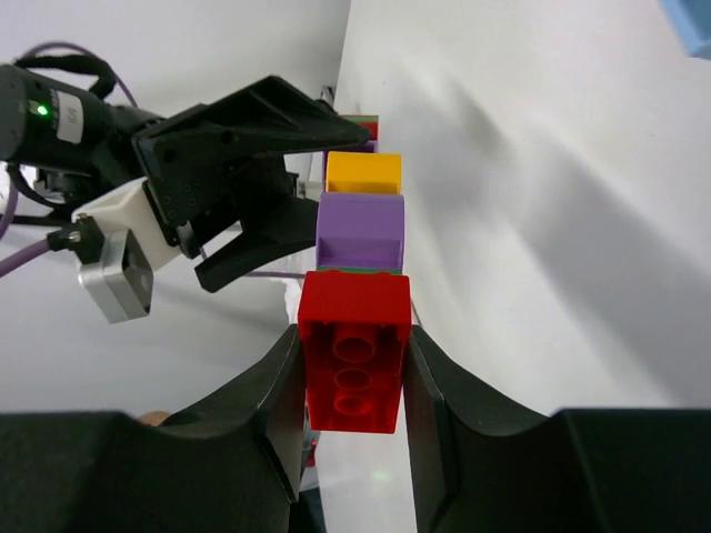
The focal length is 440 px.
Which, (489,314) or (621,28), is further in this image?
(489,314)

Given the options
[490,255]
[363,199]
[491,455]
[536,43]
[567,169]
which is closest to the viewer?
[491,455]

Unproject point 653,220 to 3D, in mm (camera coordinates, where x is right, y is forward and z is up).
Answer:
(141, 210, 25)

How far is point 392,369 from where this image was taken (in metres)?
0.136

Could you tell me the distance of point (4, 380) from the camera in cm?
128.8

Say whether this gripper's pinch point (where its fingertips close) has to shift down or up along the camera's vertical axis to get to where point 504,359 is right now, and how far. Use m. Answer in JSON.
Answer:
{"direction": "down", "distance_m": 0.043}

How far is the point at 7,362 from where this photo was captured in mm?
1245

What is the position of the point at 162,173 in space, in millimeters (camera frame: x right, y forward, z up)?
(-108, 234, 53)

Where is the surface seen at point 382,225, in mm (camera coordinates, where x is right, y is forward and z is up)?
(7, 156, 16)

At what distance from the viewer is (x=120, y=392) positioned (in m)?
1.464

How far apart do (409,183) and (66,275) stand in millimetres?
1025

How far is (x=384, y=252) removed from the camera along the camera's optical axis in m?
0.157

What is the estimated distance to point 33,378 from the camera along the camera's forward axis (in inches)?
51.60

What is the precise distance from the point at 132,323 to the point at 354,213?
1319 mm

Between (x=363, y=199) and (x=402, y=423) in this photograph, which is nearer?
(x=363, y=199)

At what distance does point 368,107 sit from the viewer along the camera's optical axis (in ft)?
2.016

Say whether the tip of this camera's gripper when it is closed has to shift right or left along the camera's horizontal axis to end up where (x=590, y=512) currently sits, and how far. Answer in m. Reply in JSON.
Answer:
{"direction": "right", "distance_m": 0.022}

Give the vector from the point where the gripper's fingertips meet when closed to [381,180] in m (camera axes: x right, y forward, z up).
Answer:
(0.010, 0.034, 0.060)

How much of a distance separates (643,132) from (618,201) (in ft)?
0.116

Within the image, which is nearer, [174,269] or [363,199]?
[363,199]

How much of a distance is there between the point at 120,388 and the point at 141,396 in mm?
85

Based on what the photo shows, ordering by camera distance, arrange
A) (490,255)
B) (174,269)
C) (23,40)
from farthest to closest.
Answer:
(174,269), (23,40), (490,255)

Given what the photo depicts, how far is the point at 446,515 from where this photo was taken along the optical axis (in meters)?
0.076

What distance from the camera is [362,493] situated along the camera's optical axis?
0.631 meters

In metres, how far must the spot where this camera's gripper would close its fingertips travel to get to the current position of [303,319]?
0.032

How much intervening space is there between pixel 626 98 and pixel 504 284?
0.143m

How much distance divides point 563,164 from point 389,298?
195 mm
